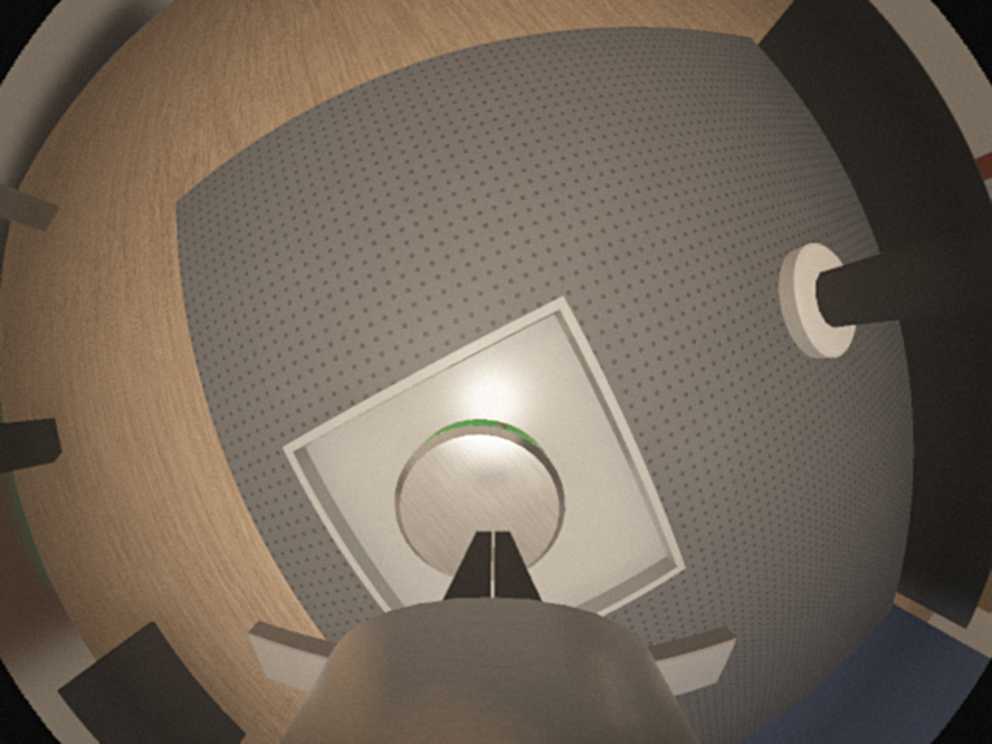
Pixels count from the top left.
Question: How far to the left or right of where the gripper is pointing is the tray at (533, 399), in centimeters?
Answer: 2.2 cm to the right

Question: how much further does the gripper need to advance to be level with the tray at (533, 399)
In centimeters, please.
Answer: 7.4 cm

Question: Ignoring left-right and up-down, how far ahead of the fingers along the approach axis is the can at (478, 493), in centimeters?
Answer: 3.8 cm

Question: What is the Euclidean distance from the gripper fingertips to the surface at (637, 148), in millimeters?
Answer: 252 mm

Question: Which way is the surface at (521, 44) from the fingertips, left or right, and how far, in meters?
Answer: 0.022 m to the right

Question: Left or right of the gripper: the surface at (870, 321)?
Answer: right

